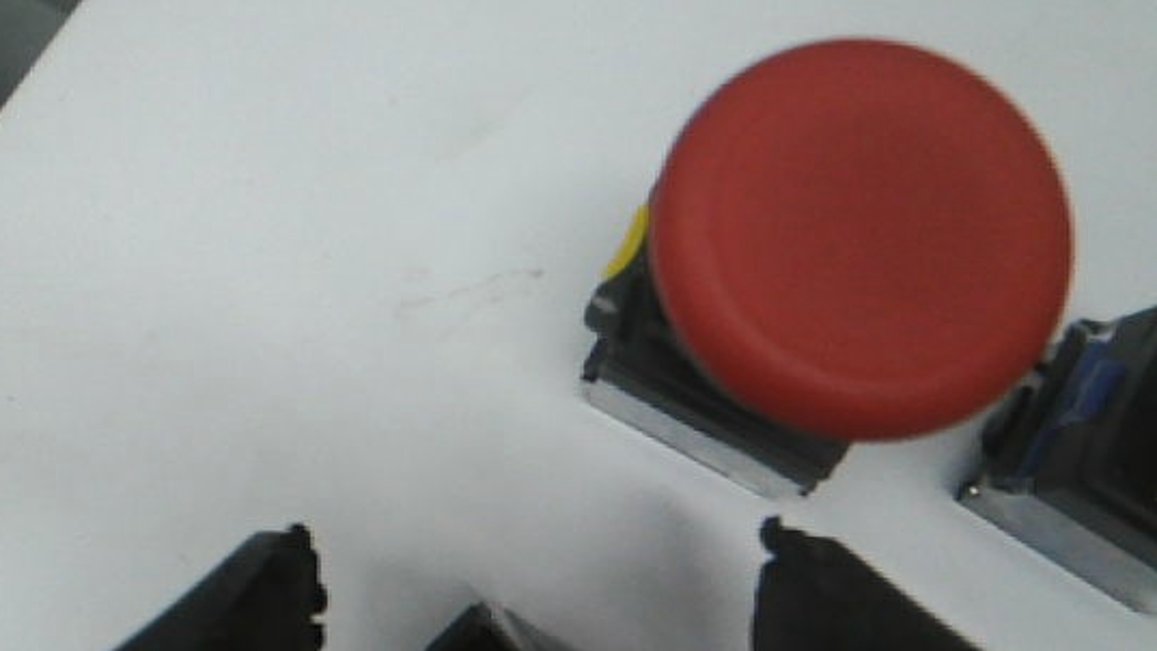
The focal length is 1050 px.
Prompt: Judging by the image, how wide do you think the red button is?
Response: Approx. 3.8 cm

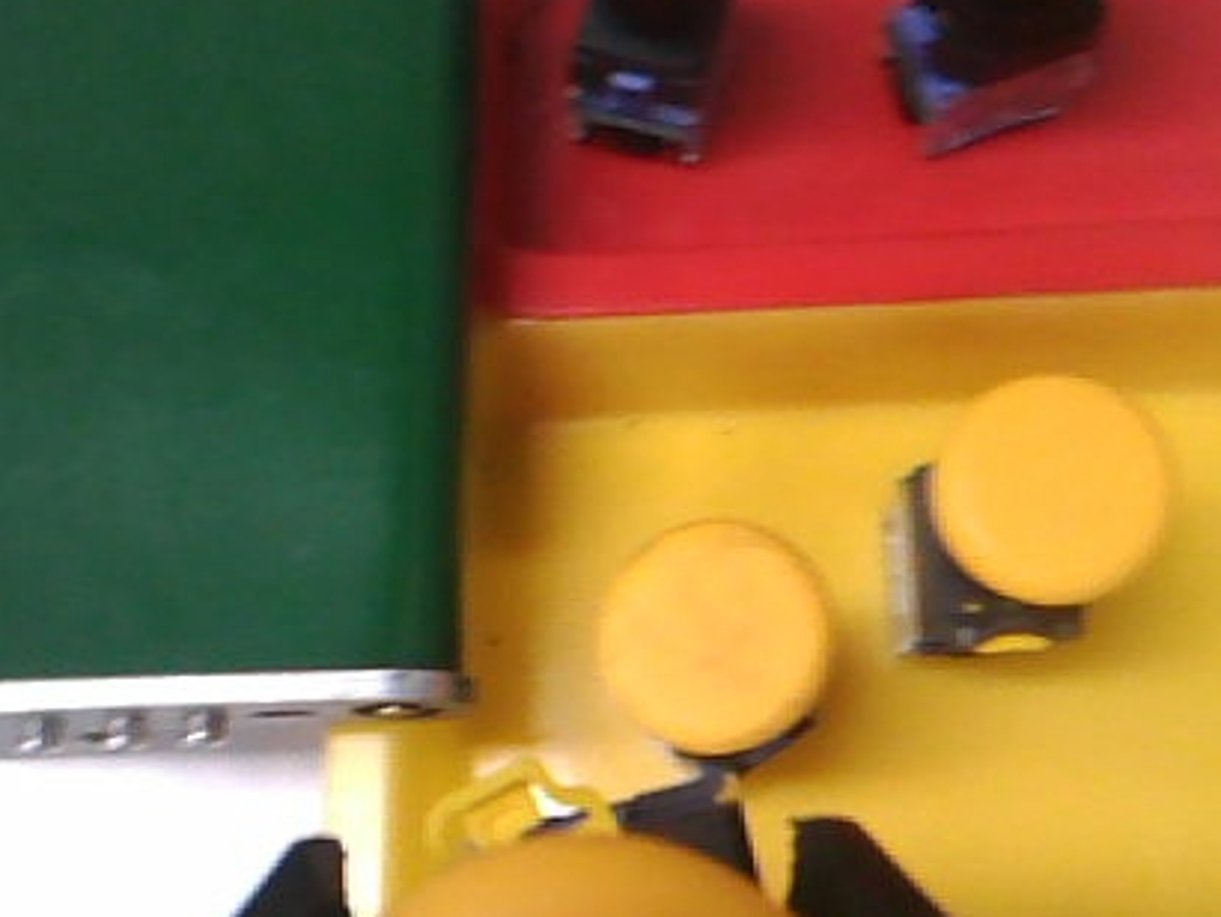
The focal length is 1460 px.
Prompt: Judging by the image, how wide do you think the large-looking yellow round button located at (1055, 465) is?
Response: Approx. 3.6 cm

